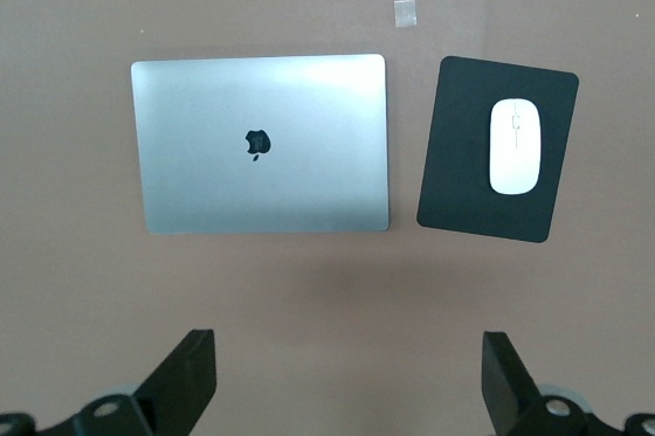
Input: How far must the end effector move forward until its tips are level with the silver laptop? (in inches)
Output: approx. 15.1 in
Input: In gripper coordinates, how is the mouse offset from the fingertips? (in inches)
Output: 6.6 in right, 3.5 in up and 14.2 in forward
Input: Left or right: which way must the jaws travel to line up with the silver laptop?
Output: left
